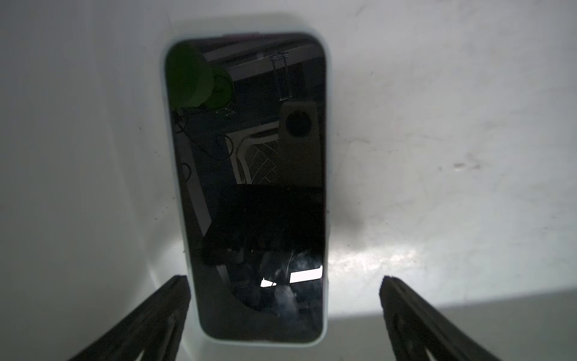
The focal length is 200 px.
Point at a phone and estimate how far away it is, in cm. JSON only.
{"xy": [247, 84], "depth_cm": 9.4}
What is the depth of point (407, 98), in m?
0.09
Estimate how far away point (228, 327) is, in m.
0.12
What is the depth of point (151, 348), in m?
0.08
